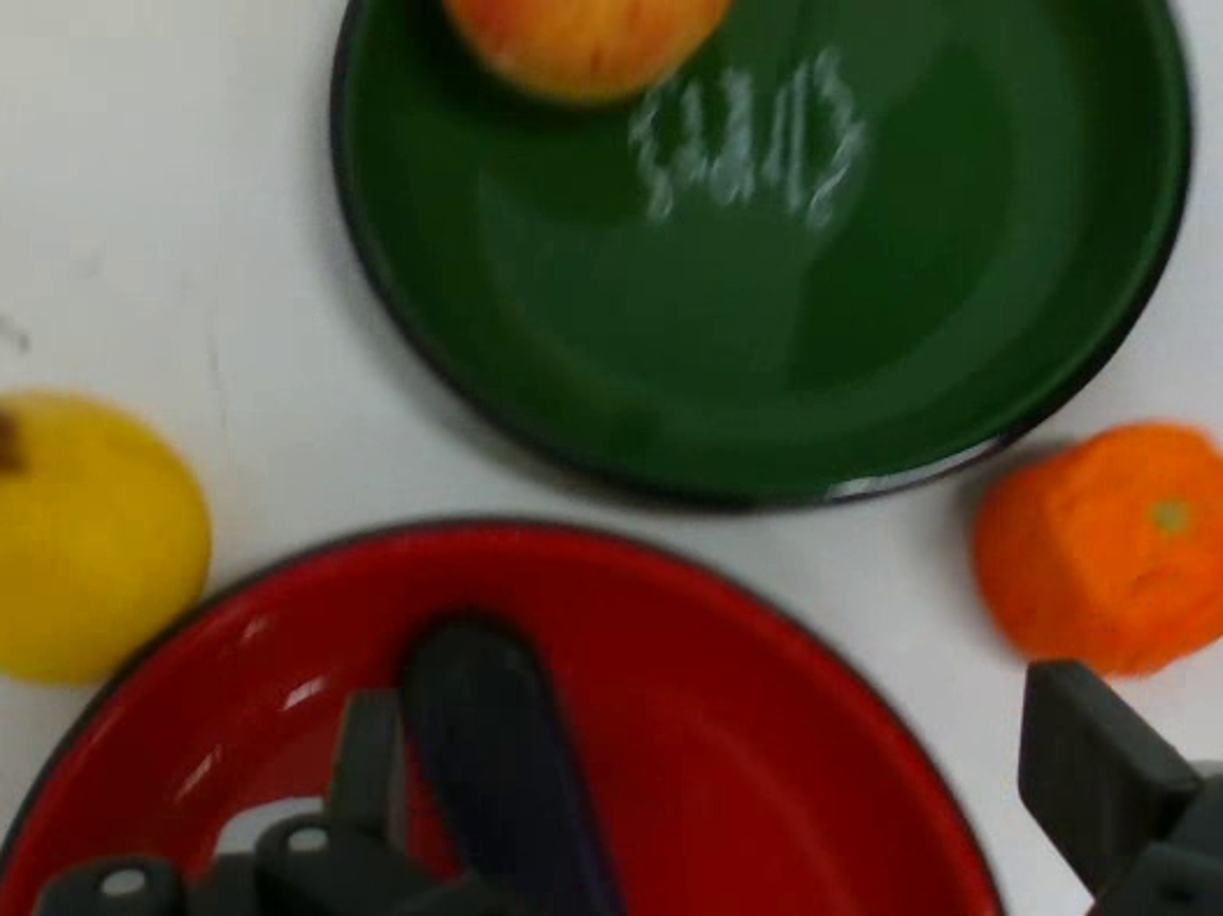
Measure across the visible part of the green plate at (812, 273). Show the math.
Physical span ≈ 20.0 cm
Edges: (359, 252), (1168, 252)
Span in the image = 1168 - 359 = 809 px
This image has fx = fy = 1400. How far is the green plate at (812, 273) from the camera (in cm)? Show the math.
Distance = focal length * physical span / span in the image = 1400 * 20.0 / 809 = 34.6 cm
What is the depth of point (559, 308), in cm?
38.1
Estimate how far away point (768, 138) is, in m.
0.389
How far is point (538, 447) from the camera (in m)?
0.346
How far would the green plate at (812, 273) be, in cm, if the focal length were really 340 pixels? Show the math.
Distance = focal length * physical span / span in the image = 340 * 20.0 / 809 = 8.4 cm
